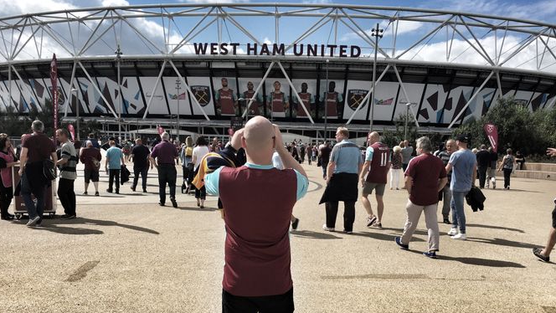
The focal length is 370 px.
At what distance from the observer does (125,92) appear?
4684 centimetres

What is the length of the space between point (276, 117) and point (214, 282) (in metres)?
44.5

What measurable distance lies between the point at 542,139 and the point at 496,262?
27960mm

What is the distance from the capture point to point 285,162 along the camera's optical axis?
7.05 ft

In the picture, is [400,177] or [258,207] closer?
[258,207]

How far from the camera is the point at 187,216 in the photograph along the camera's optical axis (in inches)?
309

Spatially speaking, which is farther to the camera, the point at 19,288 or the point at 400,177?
the point at 400,177

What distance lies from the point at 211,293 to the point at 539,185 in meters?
18.2

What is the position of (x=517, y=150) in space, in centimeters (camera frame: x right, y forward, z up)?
(1763, 2746, 47)

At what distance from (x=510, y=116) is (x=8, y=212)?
30972 mm

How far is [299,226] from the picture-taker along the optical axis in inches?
277

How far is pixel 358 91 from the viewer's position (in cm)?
4508

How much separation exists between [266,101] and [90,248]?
42.3 metres

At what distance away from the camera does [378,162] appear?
721 cm

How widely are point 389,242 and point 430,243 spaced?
91cm

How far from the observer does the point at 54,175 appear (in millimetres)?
6662

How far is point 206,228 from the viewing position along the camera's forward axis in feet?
22.2

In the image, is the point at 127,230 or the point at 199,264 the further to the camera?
the point at 127,230

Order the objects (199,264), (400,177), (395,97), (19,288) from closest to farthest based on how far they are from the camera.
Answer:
(19,288), (199,264), (400,177), (395,97)

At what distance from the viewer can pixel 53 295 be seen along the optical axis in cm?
363

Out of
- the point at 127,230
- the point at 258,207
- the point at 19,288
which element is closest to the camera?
the point at 258,207

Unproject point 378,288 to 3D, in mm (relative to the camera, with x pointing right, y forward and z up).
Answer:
(1070, 3998, -1410)

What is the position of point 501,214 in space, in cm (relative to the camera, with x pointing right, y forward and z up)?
(536, 895, -139)
